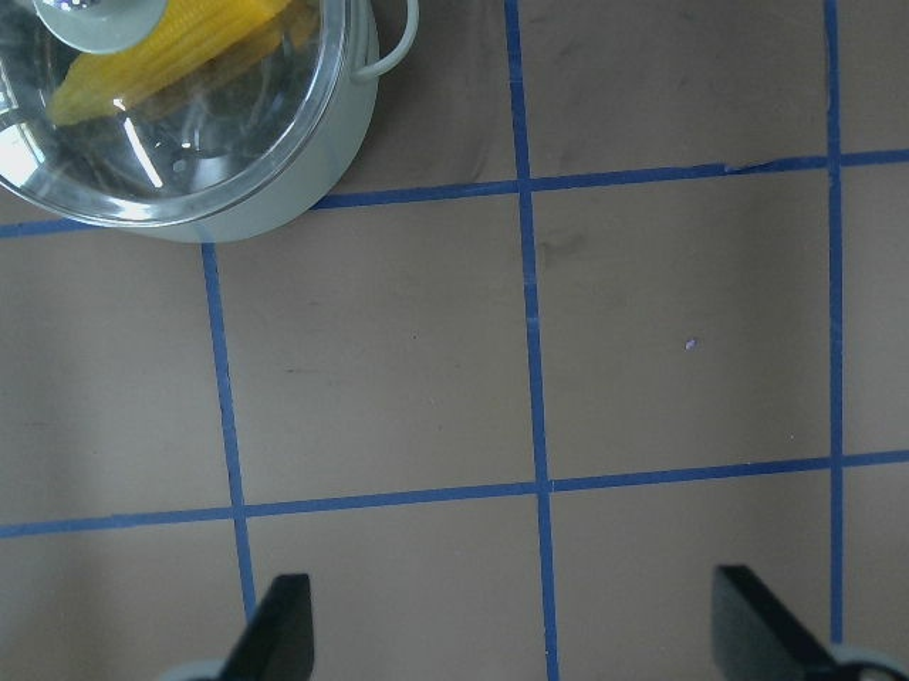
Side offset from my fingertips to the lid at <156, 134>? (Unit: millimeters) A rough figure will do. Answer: left by 218 mm
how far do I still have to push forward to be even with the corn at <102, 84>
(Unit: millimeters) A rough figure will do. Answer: 266 mm
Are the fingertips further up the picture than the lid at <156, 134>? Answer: no
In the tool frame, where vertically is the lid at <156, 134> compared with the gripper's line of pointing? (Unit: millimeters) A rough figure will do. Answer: up by 172 mm
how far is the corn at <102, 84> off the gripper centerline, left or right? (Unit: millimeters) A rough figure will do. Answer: left by 234 mm
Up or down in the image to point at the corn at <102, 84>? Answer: up
